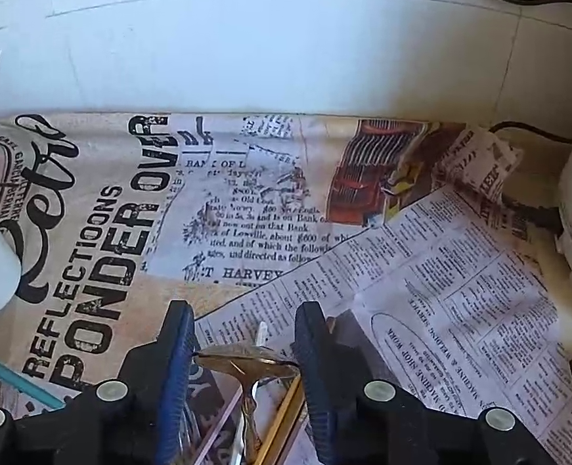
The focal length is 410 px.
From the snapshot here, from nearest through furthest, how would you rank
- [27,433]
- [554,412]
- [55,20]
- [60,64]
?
[27,433], [554,412], [55,20], [60,64]

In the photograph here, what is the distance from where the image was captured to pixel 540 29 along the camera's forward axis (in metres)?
0.291

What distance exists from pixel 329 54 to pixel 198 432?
32.5 centimetres

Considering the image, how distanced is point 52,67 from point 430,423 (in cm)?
44.8

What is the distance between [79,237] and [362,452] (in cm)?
35.1

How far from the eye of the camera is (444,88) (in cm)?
35.5

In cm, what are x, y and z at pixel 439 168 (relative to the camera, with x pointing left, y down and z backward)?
(-15.9, -6.4, -39.3)

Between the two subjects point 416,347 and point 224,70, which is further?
point 224,70

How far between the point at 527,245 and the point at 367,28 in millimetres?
249

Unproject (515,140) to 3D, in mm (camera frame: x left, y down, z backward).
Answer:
(-243, -92, -368)

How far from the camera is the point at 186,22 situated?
32.2cm

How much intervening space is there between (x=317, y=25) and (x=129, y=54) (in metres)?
0.183

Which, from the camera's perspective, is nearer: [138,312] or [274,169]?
[138,312]

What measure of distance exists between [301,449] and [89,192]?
12.61 inches

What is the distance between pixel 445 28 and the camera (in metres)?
0.310

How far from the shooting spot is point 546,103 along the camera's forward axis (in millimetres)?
348

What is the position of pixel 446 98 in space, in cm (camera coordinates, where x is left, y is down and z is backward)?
(-16.1, -12.8, -36.3)

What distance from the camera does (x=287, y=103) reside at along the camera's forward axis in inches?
15.14

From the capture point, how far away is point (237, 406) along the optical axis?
254mm

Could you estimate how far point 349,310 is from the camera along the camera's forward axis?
0.303 metres

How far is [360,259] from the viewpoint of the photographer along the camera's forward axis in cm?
33.3

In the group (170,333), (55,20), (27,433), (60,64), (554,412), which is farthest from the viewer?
(60,64)

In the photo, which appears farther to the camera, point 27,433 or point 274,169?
point 274,169
